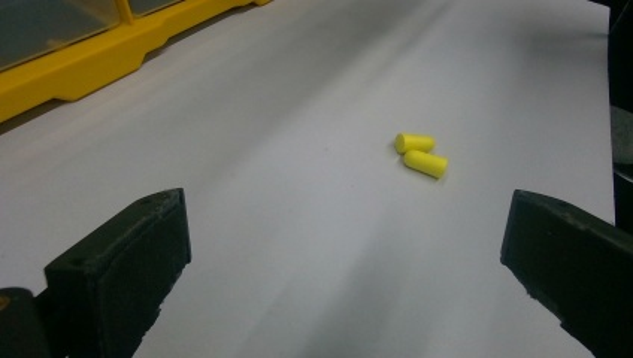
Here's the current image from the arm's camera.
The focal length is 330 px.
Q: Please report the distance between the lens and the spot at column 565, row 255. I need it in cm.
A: Approximately 7.0 cm.
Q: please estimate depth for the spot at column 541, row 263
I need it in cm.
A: The camera is 7.6 cm from the spot at column 541, row 263.
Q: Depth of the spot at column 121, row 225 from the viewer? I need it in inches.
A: About 2.7 in.
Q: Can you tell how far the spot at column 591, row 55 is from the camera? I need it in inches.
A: The camera is 13.2 in from the spot at column 591, row 55.
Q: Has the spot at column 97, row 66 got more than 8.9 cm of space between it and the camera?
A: Yes
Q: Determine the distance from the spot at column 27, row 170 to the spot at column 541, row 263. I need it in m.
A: Straight line: 0.224 m.
